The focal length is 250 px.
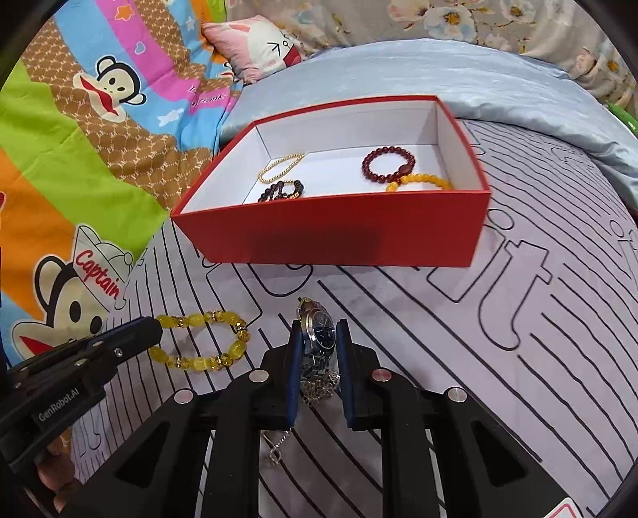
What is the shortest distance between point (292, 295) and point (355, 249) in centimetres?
5.7

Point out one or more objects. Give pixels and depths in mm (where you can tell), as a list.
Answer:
- red box (331,234): 153 mm
- pink pillow (258,44)
- yellow bead bracelet (199,344)
- gold chain bracelet (281,166)
- thin chain (274,448)
- light blue quilt (438,71): 361 mm

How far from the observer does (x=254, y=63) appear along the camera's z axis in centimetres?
63.3

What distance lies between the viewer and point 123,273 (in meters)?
0.267

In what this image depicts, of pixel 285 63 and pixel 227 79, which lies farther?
pixel 285 63

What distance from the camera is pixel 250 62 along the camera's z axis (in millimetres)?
624

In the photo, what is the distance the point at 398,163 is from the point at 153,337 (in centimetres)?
26.7

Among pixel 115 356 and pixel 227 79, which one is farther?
pixel 227 79

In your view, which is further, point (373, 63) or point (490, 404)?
point (373, 63)

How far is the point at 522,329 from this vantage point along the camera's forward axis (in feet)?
0.375

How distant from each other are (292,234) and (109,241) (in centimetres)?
27.7

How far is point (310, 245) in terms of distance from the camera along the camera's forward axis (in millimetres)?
167

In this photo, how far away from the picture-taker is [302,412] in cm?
12.9

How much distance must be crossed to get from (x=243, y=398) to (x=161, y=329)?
0.106 m

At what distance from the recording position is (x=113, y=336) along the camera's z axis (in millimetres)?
99

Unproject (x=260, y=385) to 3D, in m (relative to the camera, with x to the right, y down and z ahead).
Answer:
(-0.020, 0.039, 0.074)

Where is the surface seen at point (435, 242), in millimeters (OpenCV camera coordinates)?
(70, -15, 138)

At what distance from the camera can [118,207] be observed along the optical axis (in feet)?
0.874
